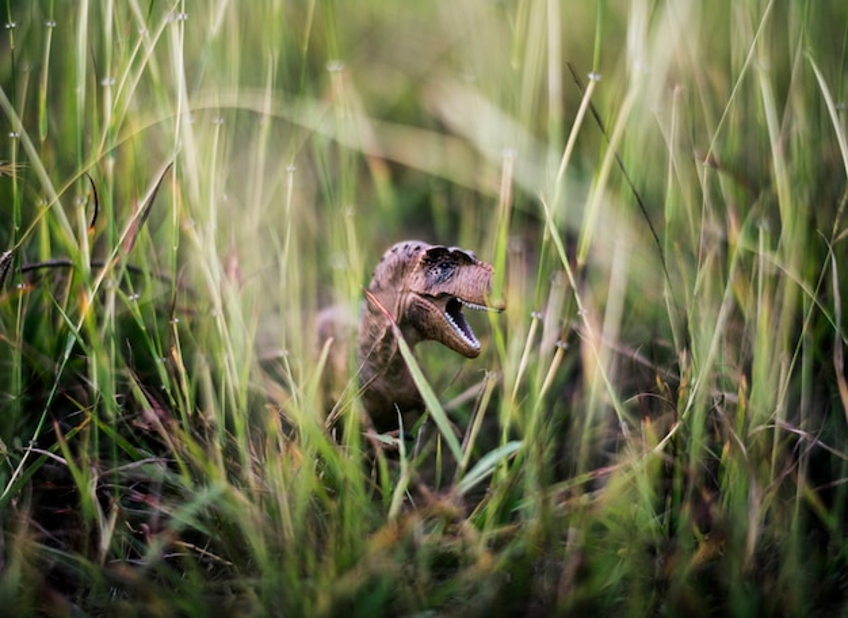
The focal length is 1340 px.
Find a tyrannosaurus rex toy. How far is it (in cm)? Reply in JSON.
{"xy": [417, 317], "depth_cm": 61.4}
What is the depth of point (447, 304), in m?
0.609
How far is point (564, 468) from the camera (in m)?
0.651
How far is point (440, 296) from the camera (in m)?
0.602
